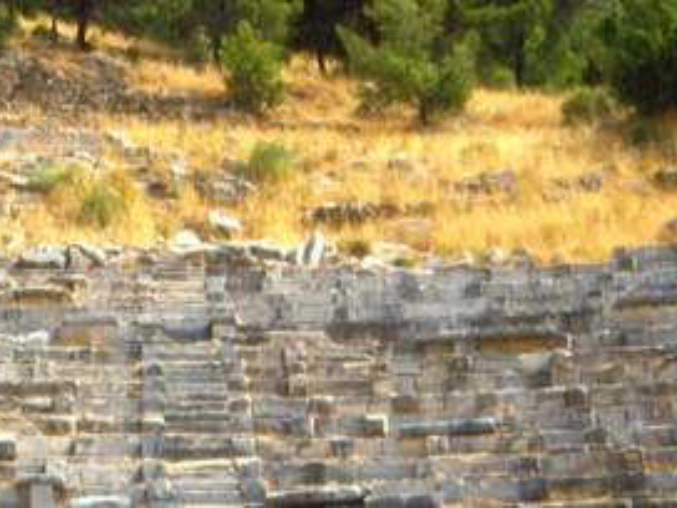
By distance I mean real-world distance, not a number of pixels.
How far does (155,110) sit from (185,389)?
11899mm

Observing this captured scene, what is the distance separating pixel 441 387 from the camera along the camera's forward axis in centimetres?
1404

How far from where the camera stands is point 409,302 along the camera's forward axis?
15.5 metres

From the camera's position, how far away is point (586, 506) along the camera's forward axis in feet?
40.1

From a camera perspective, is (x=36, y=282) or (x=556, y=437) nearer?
(x=556, y=437)

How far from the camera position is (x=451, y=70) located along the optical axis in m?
25.1

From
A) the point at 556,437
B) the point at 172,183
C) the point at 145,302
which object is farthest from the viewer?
the point at 172,183

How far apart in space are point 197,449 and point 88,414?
0.87 metres

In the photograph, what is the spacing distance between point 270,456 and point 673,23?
473 inches

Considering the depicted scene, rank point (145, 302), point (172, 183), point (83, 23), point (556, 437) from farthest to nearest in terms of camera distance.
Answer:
point (83, 23), point (172, 183), point (145, 302), point (556, 437)

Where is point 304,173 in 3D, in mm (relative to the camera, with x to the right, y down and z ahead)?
(-378, -909, 22023)

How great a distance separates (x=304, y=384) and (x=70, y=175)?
23.7 ft

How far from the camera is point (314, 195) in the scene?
69.2ft

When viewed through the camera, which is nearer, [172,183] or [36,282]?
[36,282]

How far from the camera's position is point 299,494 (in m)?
12.5

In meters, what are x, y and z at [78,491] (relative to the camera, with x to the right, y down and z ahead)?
(-1.67, 1.53, 12.47)

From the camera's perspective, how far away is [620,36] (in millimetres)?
25146

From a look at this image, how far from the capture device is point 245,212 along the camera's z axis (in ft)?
67.0

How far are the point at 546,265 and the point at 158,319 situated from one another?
3.99 meters

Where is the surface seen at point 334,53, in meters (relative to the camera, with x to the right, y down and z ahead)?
(-0.06, -3.25, 31.87)

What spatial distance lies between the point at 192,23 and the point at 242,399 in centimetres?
1713

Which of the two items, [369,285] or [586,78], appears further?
[586,78]

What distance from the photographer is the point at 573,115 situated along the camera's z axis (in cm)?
2495
